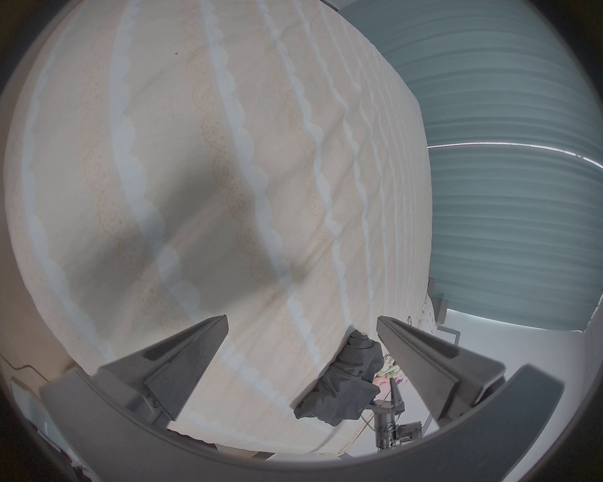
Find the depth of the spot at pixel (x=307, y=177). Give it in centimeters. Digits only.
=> 15.0
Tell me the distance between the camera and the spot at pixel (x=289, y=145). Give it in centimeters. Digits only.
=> 13.1
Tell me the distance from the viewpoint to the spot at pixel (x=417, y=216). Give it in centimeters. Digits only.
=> 52.9
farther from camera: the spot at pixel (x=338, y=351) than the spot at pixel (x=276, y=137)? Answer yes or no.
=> yes
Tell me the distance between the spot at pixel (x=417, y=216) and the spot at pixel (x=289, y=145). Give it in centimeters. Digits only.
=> 60.0
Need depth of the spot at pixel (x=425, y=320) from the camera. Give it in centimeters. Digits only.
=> 106.2
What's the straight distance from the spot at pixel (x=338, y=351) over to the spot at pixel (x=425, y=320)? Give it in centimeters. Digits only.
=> 135.8
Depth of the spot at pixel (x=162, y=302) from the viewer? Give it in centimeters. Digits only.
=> 8.1
